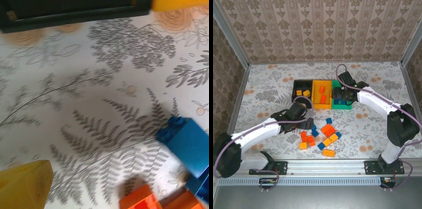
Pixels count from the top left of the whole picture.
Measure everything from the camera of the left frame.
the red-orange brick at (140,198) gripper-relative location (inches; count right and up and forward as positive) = [0.3, -2.3, 0.9]
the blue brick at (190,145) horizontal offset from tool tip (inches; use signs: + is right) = 1.9
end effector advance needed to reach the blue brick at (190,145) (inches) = 1.5
